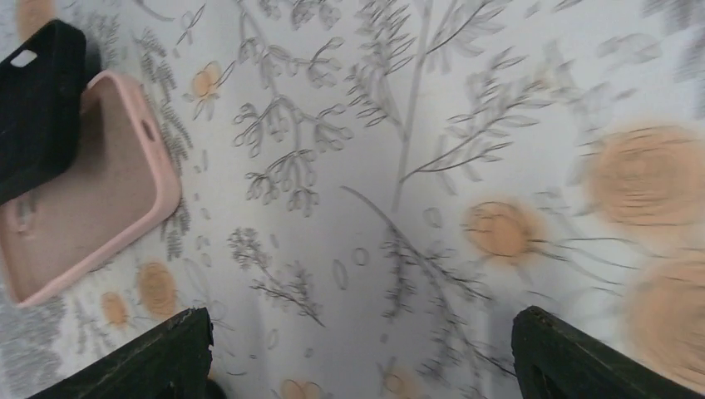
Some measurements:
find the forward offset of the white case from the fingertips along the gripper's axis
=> The camera can't see the white case from here.
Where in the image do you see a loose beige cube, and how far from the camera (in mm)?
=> The camera can't see the loose beige cube from here.
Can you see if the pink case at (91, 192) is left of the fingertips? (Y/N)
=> Y
